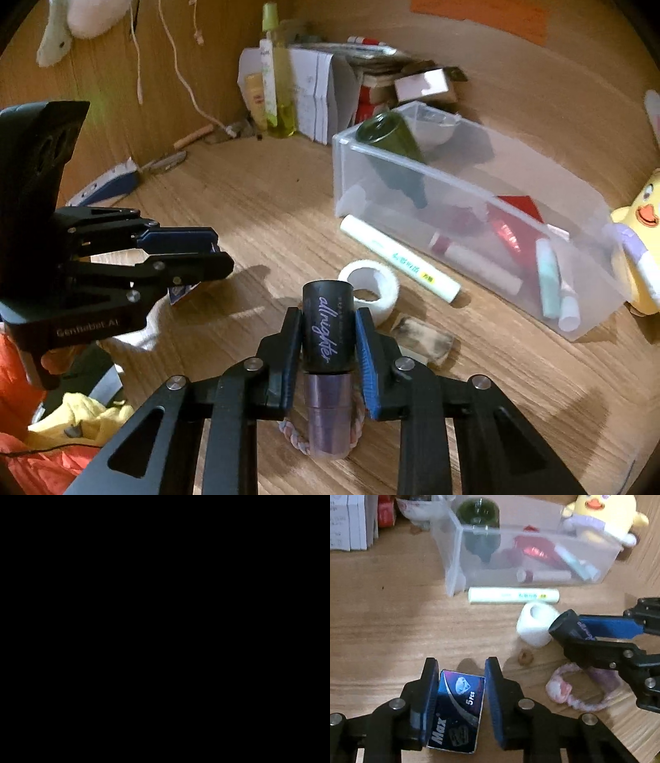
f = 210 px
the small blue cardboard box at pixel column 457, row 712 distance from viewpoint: 11 cm
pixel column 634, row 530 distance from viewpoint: 38 cm
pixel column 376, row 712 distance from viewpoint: 7 cm
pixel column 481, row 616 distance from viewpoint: 21 cm
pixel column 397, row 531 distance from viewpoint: 29 cm
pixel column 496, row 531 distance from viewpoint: 17 cm
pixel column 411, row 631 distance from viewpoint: 17 cm
